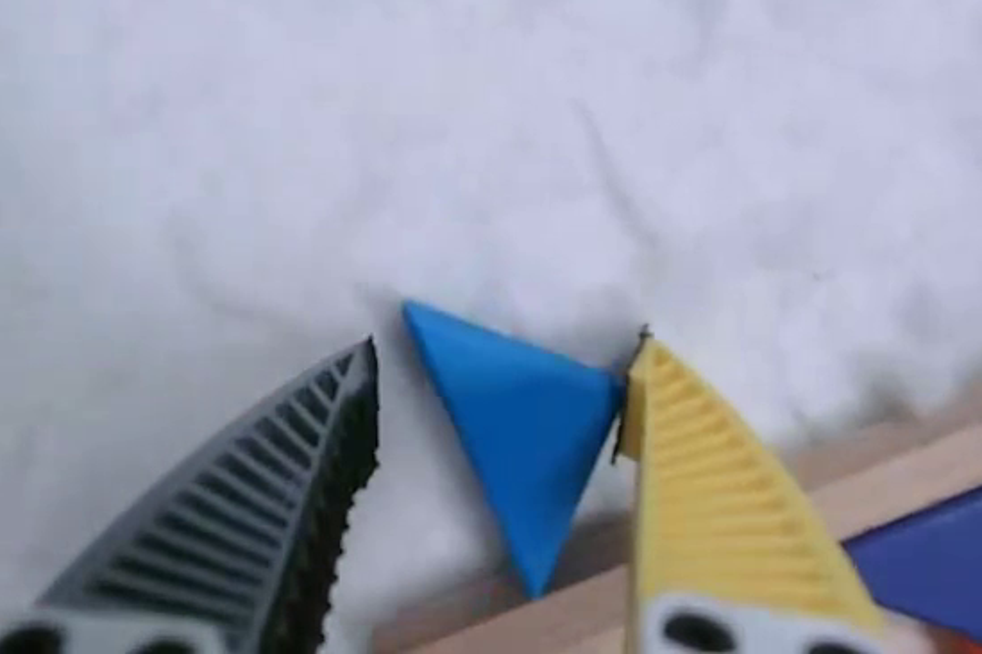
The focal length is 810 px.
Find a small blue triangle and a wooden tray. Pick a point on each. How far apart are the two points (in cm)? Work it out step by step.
Small blue triangle: at (521, 420), depth ~ 11.1 cm
Wooden tray: at (929, 463), depth ~ 11.4 cm
Offset across the image ~ 5.8 cm
Depth offset = 11.4 - 11.1 = 0.3 cm
Straight-line distance = sqrt(offset across the image**2 + depth offset**2) = sqrt(5.8**2 + 0.3**2) = 5.8 cm
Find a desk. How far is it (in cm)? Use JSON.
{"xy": [392, 65], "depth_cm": 11.3}
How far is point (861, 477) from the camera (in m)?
0.11
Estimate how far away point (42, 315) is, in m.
0.12
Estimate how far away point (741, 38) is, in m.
0.11
